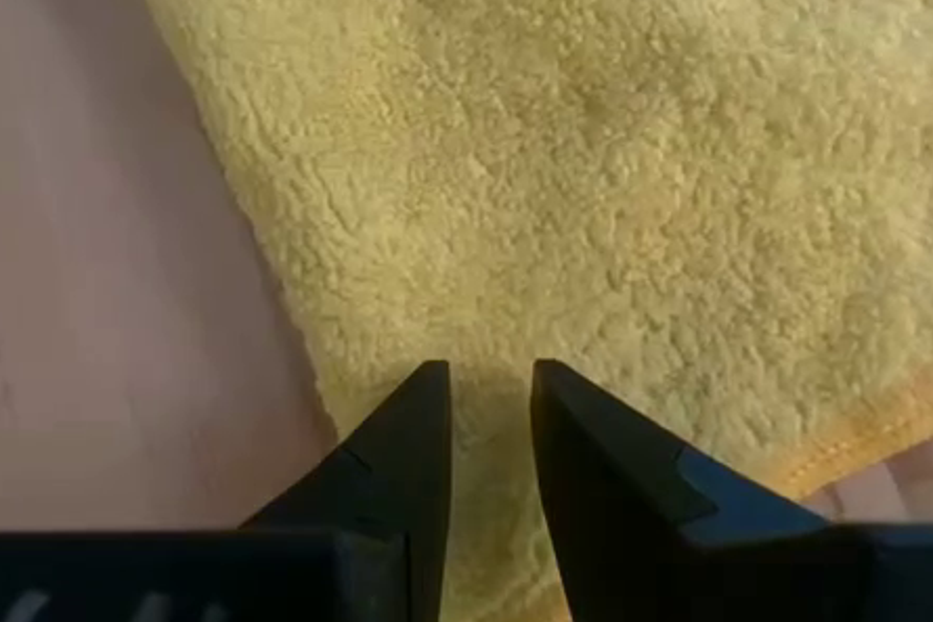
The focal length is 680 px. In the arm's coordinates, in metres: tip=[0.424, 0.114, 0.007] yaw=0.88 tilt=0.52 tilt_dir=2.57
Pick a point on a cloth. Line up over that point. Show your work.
Cloth: pixel (657, 137)
Spot straight below the gripper: (494, 387)
Error right in the picture: about 0.029 m
Error up in the picture: about 0.043 m
Picture right, in the arm's axes = (cos(yaw), sin(yaw)) = (cos(0.88), sin(0.88)) = (0.637, 0.771)
Picture up, in the arm's axes = (-sin(yaw), cos(yaw)) = (-0.771, 0.637)
Move = error right * picture right + error up * picture up = 0.029 * (0.637, 0.771) + 0.043 * (-0.771, 0.637) = (-0.015, 0.050) m
New position = tip + move = (0.424, 0.114) + (-0.015, 0.050) = (0.409, 0.164) m
Distance to move = sqrt((-0.015)^2 + 0.050^2) = 0.052 m
Lined up before the move (within 0.02 m)? 0.052 >= 0.02, so no
